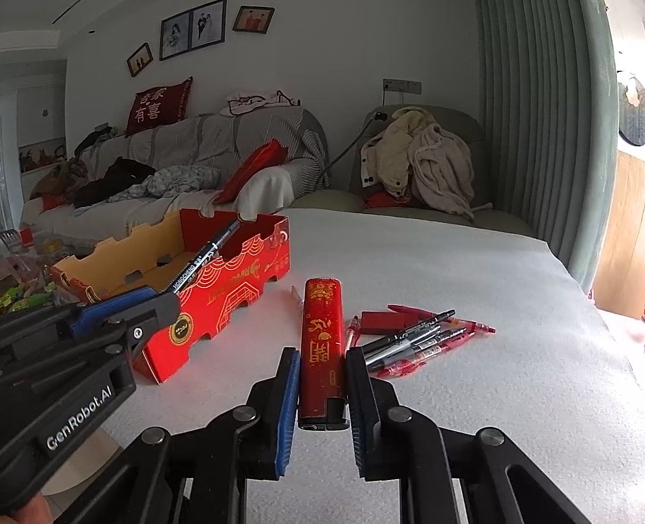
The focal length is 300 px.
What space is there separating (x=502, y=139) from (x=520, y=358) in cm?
147.8

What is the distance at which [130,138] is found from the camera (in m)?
1.954

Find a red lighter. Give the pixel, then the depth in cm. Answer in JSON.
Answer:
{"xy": [321, 345], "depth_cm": 12.2}

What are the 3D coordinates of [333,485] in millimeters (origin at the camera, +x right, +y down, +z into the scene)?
(8, 154, 167)

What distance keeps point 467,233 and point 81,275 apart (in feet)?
2.575

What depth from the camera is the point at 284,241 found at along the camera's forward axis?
0.452 meters

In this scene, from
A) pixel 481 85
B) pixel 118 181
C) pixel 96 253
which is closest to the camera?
pixel 96 253

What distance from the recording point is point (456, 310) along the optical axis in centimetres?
37.3

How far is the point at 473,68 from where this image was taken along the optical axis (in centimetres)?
154.0

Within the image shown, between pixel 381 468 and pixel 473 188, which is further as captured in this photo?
pixel 473 188

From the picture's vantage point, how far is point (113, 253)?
1.310ft

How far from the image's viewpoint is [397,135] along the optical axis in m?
1.391

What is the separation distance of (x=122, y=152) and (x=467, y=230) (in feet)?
8.189

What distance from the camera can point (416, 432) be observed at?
0.064 metres

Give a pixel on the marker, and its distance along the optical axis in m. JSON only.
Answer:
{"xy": [205, 258], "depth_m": 0.188}

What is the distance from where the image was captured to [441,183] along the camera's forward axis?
1.245m

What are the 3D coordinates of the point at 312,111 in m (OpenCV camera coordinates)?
(-0.067, -1.021, 1.864)

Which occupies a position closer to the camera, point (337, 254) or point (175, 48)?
point (337, 254)

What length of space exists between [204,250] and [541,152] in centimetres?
124.9
